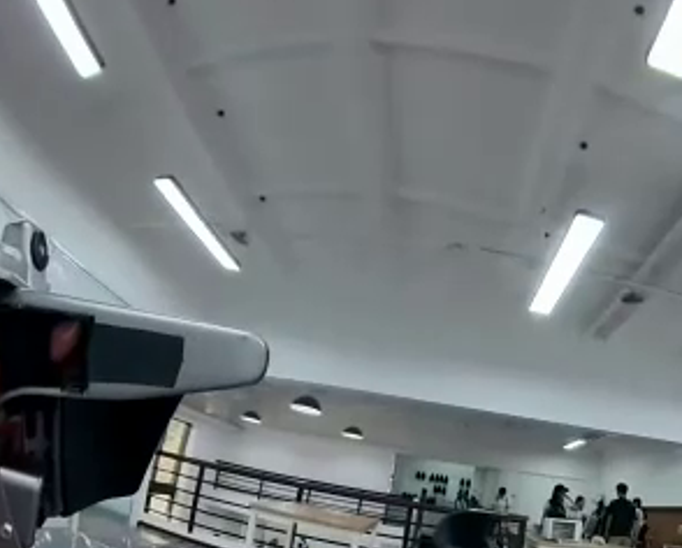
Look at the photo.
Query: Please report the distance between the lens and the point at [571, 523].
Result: ~2.58 m.
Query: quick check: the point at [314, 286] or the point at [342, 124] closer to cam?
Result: The point at [342, 124].
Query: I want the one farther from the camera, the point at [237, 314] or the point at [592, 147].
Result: The point at [237, 314].
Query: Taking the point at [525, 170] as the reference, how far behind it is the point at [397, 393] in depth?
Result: ~1.02 m.
